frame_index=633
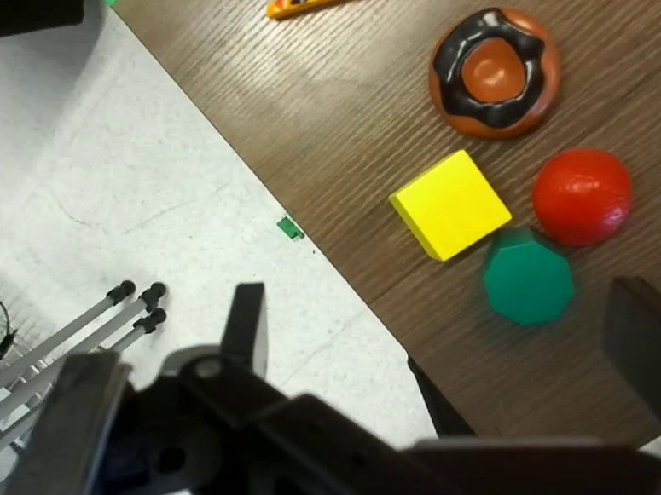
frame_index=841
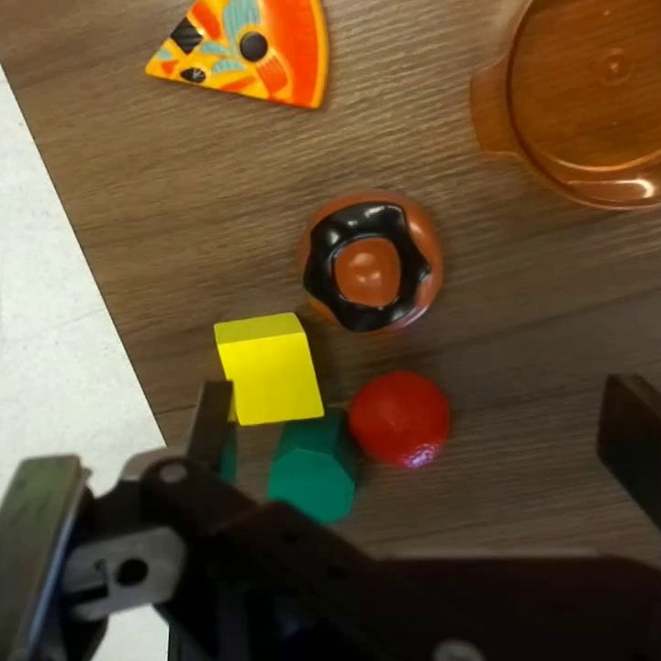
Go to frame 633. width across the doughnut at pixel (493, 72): 58 millimetres.
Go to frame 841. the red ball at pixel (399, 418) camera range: 274 millimetres.
